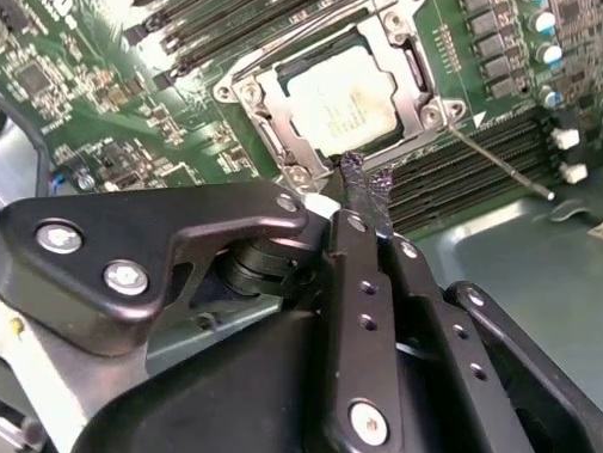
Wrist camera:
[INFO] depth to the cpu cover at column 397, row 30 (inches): 7.8
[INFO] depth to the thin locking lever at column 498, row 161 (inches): 9.2
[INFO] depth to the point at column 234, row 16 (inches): 7.8
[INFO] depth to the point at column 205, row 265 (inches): 3.9
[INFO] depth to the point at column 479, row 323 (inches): 4.2
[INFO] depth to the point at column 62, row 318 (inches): 2.7
